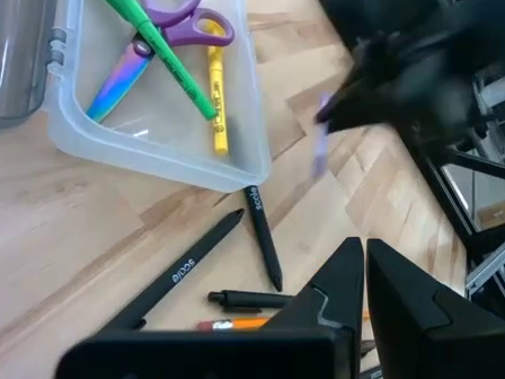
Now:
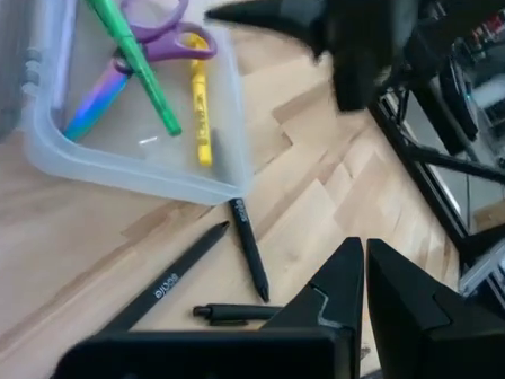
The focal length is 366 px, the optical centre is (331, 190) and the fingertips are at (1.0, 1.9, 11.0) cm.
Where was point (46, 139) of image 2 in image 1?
[70, 118]
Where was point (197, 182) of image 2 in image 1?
[214, 167]
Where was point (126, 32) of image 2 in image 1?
[144, 17]
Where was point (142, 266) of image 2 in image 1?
[160, 250]
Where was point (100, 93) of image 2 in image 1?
[120, 76]
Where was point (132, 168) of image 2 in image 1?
[151, 151]
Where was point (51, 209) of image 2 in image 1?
[72, 190]
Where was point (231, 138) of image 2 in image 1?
[248, 125]
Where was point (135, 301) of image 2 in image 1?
[152, 285]
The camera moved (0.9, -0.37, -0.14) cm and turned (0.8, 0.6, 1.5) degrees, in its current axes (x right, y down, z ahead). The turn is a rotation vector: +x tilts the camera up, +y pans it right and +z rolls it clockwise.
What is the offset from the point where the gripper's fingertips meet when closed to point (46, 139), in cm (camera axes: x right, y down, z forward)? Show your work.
Same point in image 1: (70, 118)
Lens distortion: small
Corrected for the turn = (70, 118) rotated by (-0.8, -0.6, -1.5) degrees = (63, 130)
Shift in x = 63 - 46 = 17 px
Pixels from centre = 63 - 331 = -268 px
Depth = (focal length · move right - pixels from centre · move ahead) / shift = (366 · 0.9 - (-268) · (-0.14)) / 17 = (329.4 - 37.52) / 17 = 291.88 / 17 = 17.2 cm
Right of the camera = (x - centre x) · depth / focal length = (46 - 331) · 17.2 / 366 = -13.4 cm
Down from the camera = (y - centre y) · depth / focal length = (139 - 190) · 17.2 / 366 = -2.4 cm
From the fingertips = (right, down, depth) - fingertips = (-13.4, -2.4, 17.2) - (1.0, 1.9, 11.0) = (-14.4, -4.3, 6.2) cm
Between the fingers? no
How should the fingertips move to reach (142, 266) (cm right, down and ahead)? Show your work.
Same point in image 1: (160, 250)
Lens distortion: small
Corrected for the turn = (160, 250) rotated by (-0.8, -0.6, -1.5) degrees = (157, 260)
Shift in x = 157 - 142 = 15 px
Pixels from centre = 157 - 331 = -174 px
Depth = (focal length · move right - pixels from centre · move ahead) / shift = (366 · 0.9 - (-174) · (-0.14)) / 15 = (329.4 - 24.36) / 15 = 305.04 / 15 = 20.3 cm
Right of the camera = (x - centre x) · depth / focal length = (142 - 331) · 20.3 / 366 = -10.5 cm
Down from the camera = (y - centre y) · depth / focal length = (266 - 190) · 20.3 / 366 = 4.2 cm
From the fingertips = (right, down, depth) - fingertips = (-10.5, 4.2, 20.3) - (1.0, 1.9, 11.0) = (-11.5, 2.3, 9.3) cm
Between the fingers? no
